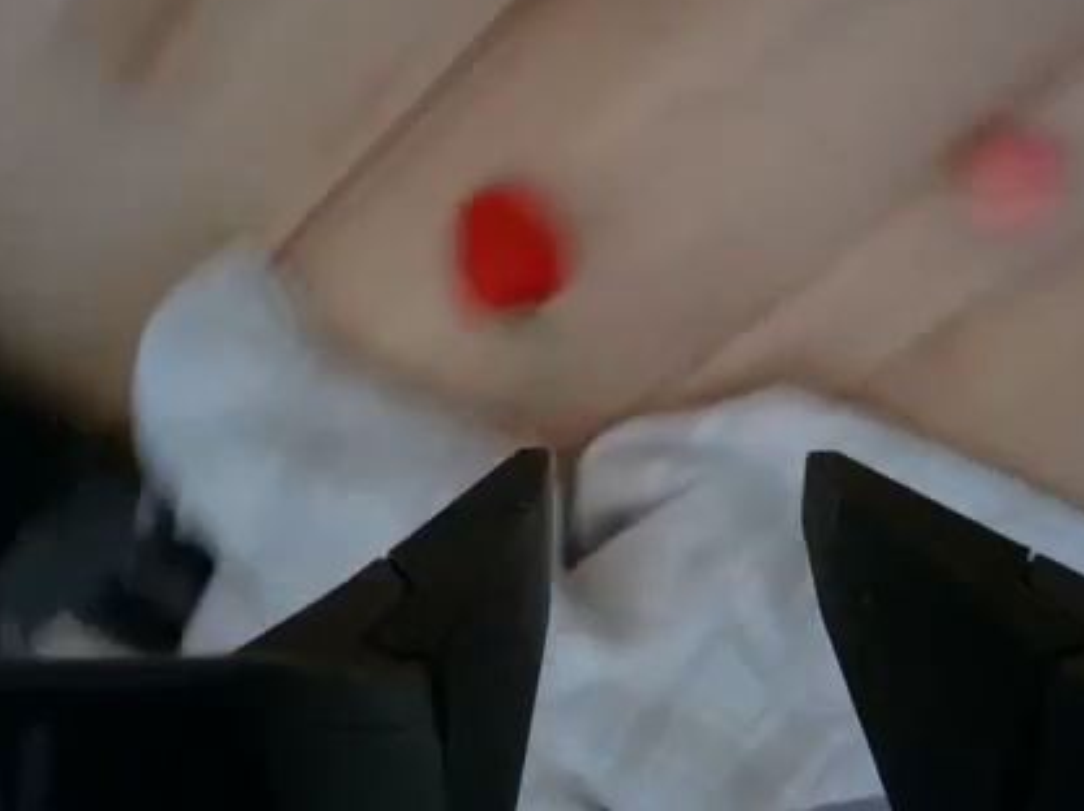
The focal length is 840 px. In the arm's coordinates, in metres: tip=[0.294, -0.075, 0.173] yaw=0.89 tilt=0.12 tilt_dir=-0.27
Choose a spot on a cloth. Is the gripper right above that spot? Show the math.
Cloth: pixel (692, 708)
Where the gripper would land: (608, 157)
Offset right in the picture ≈ 0.034 m
Offset up in the picture ≈ -0.236 m
Picture right, in the arm's axes = (cos(yaw), sin(yaw)) = (cos(0.89), sin(0.89)) = (0.629, 0.777)
Picture up, in the arm's axes = (-sin(yaw), cos(yaw)) = (-0.777, 0.629)
Move = offset right * picture right + offset up * picture up = 0.034 * (0.629, 0.777) + (-0.236) * (-0.777, 0.629) = (0.205, -0.122) m
New position = tip + move = (0.294, -0.075) + (0.205, -0.122) = (0.499, -0.197) m
Distance to move = sqrt(0.205^2 + (-0.122)^2) = 0.239 m
Lined up (within 0.02 m)? 0.239 >= 0.02, so no
